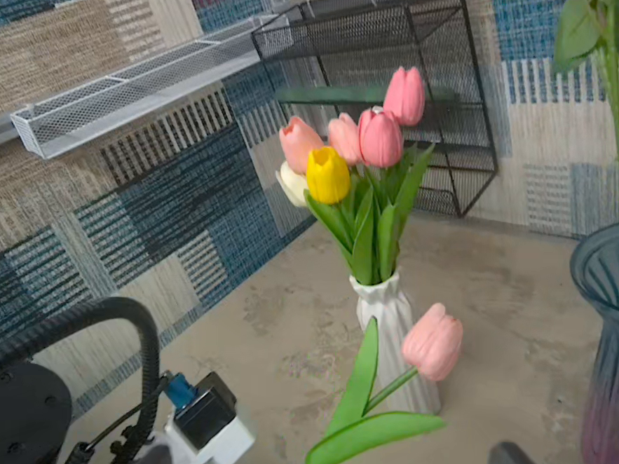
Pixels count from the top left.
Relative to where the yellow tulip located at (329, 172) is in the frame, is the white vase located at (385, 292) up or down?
Down.
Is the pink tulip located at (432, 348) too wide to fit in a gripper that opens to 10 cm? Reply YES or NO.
NO.
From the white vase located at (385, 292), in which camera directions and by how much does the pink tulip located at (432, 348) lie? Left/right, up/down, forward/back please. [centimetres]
2.2 cm right, 2.0 cm down and 10.5 cm back.
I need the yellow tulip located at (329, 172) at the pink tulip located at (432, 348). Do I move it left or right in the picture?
Right.
